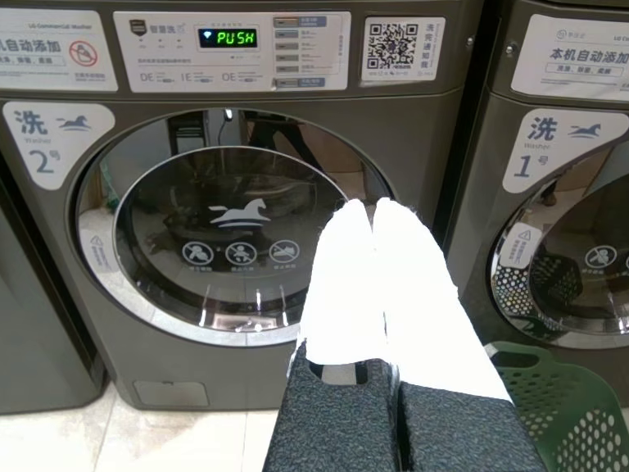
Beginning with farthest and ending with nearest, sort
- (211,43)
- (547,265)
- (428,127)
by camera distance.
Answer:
(547,265)
(428,127)
(211,43)

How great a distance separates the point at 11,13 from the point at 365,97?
44.9 cm

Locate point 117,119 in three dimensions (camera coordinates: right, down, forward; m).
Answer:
(-0.270, -0.161, 0.743)

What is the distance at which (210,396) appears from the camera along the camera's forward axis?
1.279m

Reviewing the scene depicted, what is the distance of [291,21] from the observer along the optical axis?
65.5 cm

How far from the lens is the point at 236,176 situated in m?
0.842

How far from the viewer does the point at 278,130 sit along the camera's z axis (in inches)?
30.53

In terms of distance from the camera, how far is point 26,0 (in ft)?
2.066

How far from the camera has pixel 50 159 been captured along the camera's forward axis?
2.604 ft

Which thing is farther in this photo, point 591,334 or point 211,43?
point 591,334

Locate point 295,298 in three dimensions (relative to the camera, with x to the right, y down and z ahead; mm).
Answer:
(-36, 122, 1047)

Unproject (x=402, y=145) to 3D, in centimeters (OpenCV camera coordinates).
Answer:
(13.4, -13.7, 80.7)

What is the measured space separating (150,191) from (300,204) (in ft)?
0.789

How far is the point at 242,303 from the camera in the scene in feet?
3.466

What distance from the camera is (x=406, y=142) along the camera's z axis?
0.805 metres

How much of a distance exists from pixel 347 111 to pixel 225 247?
34.1cm

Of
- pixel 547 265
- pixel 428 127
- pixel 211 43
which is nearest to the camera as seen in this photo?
pixel 211 43

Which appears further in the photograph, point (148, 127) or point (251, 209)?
point (251, 209)

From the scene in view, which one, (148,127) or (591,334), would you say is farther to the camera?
(591,334)

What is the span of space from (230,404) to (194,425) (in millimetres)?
106

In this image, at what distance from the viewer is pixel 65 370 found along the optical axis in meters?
1.226

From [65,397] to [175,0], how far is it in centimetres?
103.8

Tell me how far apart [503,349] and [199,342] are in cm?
62.0
